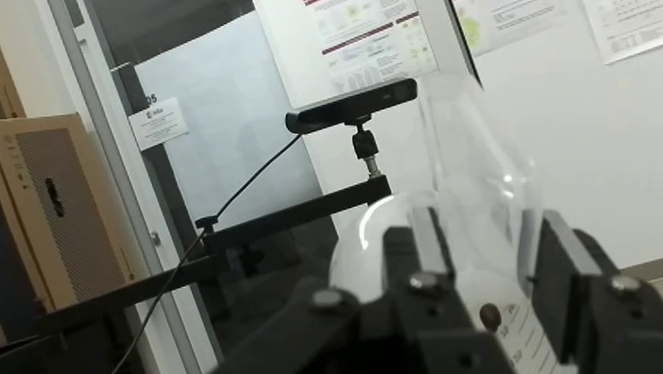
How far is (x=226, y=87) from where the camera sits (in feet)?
11.44

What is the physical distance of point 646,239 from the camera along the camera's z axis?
116.54 inches

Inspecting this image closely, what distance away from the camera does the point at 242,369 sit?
103 millimetres

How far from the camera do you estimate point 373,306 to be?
0.423ft

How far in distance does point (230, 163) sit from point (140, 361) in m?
1.23

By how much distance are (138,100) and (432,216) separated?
12.037ft

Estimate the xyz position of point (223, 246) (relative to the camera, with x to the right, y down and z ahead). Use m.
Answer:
(-0.150, 0.083, 0.927)

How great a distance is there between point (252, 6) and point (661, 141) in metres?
2.07

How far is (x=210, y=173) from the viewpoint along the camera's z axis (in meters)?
3.59

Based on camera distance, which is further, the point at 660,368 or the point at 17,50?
the point at 17,50

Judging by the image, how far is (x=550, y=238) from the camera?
152 mm

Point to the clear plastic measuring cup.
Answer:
[517,344]

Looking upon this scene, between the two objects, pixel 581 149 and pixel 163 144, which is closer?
pixel 581 149

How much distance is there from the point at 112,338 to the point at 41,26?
133.5 centimetres

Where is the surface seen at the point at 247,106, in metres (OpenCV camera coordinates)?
(-0.437, -0.422, 3.469)

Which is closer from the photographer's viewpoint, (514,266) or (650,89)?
(514,266)

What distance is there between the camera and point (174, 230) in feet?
12.02

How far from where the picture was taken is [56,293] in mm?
2128
